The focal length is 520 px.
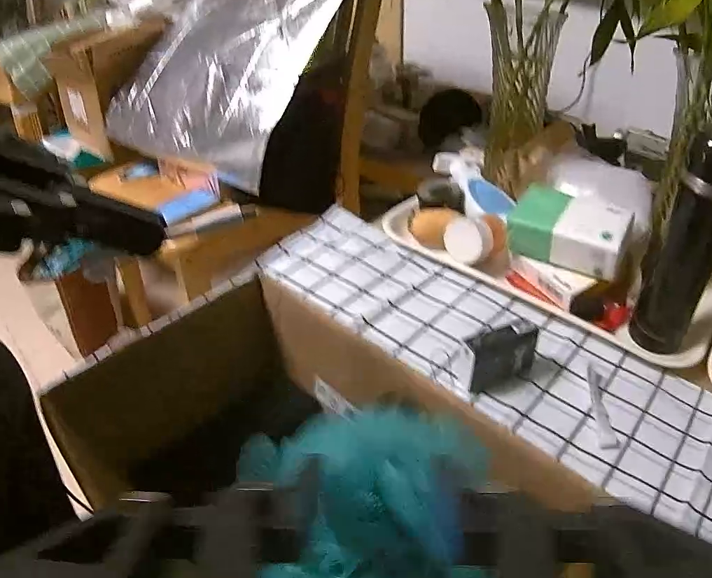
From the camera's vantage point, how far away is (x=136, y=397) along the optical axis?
29.3 cm

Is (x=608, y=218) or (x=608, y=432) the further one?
(x=608, y=218)

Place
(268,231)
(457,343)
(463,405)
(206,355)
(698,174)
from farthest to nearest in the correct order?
(268,231) → (457,343) → (698,174) → (206,355) → (463,405)

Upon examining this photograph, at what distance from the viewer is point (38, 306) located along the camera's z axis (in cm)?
103.3

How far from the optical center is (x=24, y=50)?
1.148 metres

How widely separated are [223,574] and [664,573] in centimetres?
6.1

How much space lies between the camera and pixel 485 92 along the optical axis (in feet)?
3.919

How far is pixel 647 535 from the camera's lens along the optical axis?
2.68 inches

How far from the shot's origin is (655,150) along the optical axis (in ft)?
2.932

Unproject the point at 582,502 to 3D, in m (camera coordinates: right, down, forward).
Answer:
(0.099, 0.092, 0.202)

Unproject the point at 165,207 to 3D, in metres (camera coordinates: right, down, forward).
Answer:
(-0.310, -0.137, 0.815)

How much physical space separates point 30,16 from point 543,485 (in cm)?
248.2

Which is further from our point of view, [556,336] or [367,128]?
[367,128]

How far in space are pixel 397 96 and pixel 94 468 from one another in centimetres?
117.0

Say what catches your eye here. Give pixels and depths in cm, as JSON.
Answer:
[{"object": "small black block", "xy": [502, 355], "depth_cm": 45.2}]

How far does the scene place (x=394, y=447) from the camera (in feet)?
0.414

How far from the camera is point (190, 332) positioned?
1.014 ft

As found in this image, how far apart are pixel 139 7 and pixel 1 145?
3.124ft
